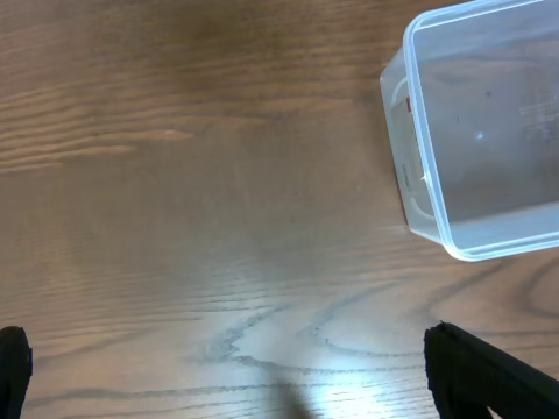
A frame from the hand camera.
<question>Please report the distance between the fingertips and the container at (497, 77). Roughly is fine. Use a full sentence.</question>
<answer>Measured from the fingertips, the container is 16 in away.</answer>
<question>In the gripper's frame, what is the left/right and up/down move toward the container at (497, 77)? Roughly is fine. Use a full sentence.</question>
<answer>The sideways and vertical offset from the gripper's axis to the container at (497, 77) is 10 in to the right and 1 in up.</answer>
